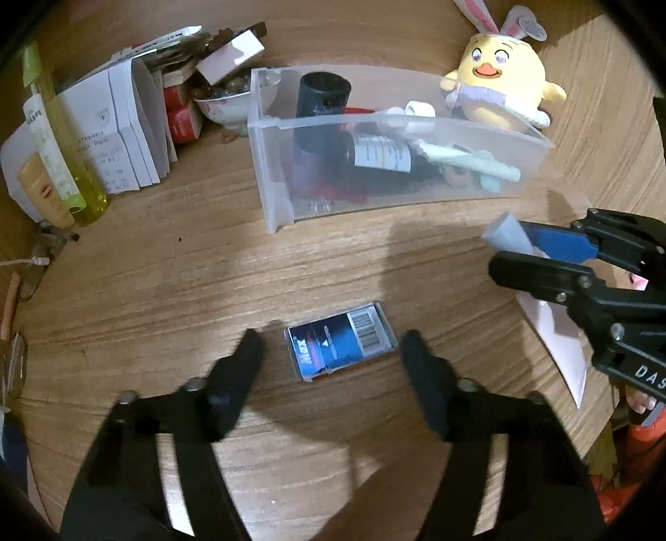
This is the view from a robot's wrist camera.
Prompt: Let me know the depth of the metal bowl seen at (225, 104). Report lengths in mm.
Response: Maybe 212 millimeters.

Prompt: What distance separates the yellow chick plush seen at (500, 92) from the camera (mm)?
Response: The camera is 223 millimeters from the yellow chick plush seen at (500, 92).

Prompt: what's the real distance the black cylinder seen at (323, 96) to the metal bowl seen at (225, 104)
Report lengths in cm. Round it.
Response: approx 18 centimeters

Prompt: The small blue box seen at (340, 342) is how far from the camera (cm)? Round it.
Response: I'd estimate 12 centimeters.

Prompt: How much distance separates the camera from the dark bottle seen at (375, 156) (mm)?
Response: 141 millimeters or so.

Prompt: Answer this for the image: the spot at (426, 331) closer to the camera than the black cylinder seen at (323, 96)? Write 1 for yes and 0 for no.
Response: 0

